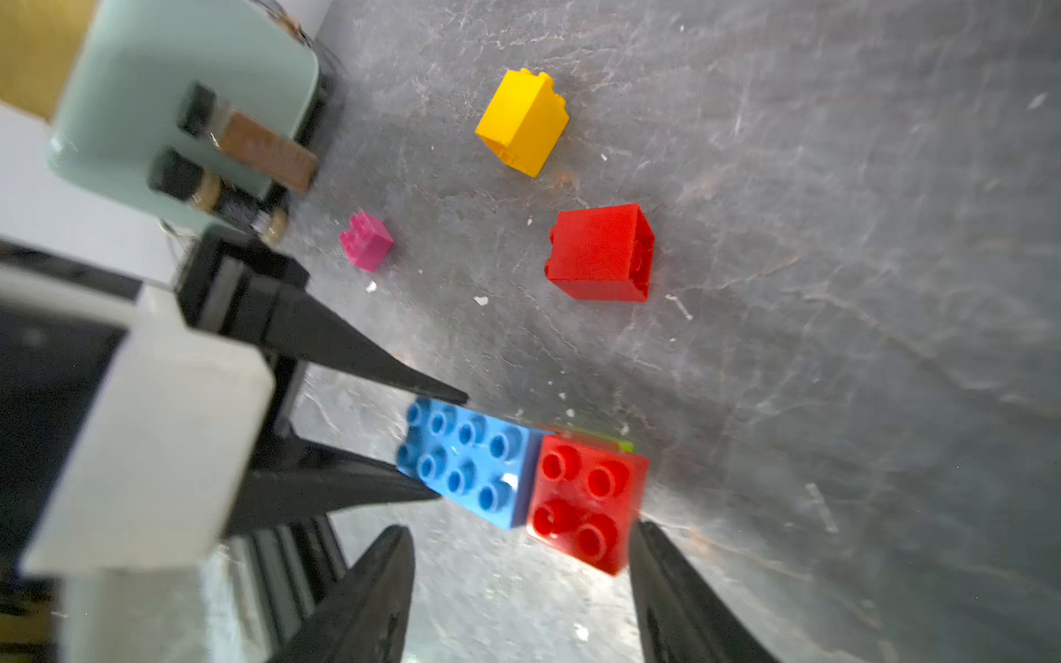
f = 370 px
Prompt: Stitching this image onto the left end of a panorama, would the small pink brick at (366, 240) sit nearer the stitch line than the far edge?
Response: no

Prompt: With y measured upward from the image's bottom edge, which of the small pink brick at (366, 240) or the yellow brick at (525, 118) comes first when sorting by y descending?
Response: the yellow brick

